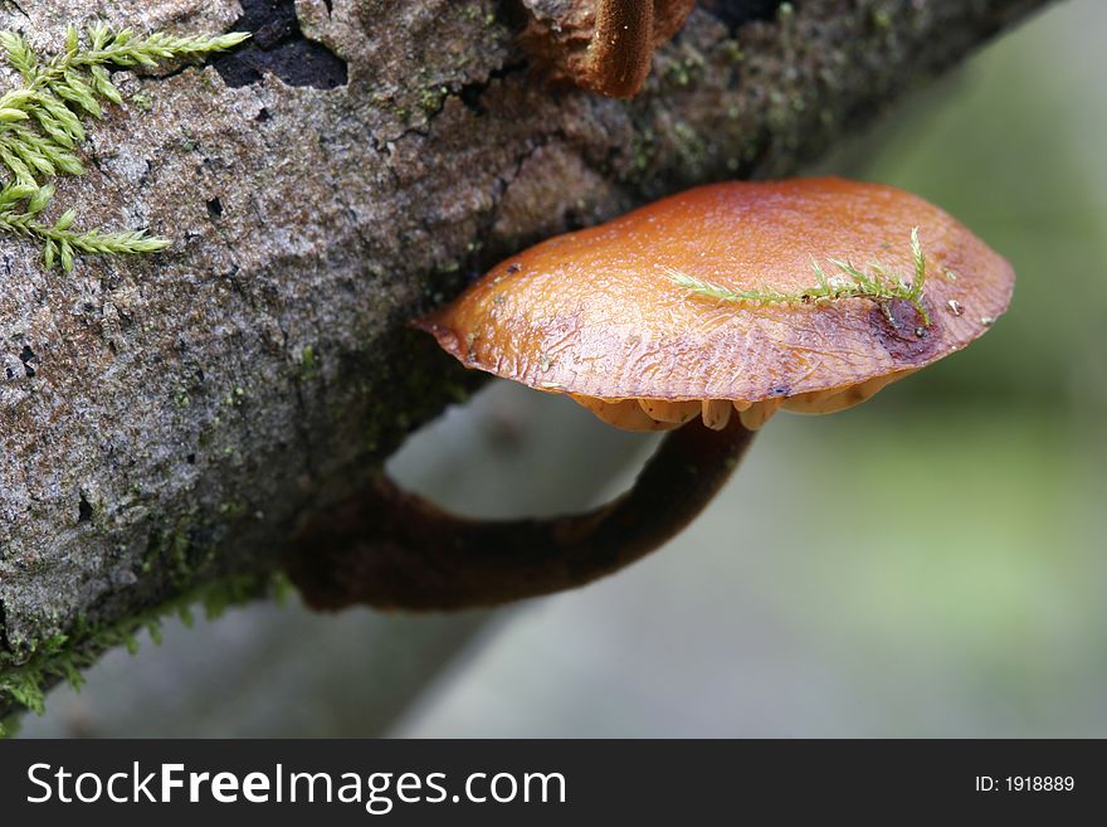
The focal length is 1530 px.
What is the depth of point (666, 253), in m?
0.072
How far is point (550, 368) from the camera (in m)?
0.069
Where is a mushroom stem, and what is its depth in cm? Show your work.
Position in the image: (501, 553)
Edges: (293, 579), (735, 466)
Span in pixels = √((735 − 293)² + (579 − 466)²) = 456 px
True span ≈ 2.6 cm
Depth = focal length × true span ÷ span in pixels = 1530 × 2.6 ÷ 456 = 8.7 cm
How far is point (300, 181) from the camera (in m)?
0.072
